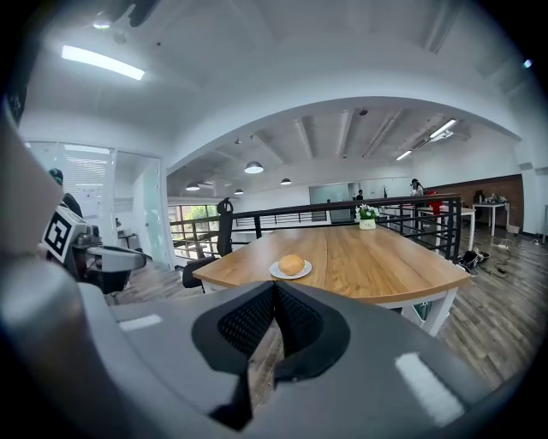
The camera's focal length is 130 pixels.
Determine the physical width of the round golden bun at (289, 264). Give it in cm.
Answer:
7.4 cm
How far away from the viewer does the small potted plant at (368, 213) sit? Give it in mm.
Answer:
Roughly 824 mm.
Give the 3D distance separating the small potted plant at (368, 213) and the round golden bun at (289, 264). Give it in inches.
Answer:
Approximately 30.8 in.
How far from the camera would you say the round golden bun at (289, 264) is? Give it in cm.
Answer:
40.3 cm or so.
